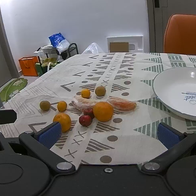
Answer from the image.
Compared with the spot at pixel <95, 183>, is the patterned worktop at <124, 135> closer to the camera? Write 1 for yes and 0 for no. 0
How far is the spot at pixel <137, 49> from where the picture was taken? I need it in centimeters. 170
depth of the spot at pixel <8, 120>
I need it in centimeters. 17
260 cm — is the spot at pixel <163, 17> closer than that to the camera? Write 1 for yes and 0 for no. 1
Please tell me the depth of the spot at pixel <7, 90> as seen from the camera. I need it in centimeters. 225
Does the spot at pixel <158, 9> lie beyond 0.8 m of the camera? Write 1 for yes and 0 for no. 1
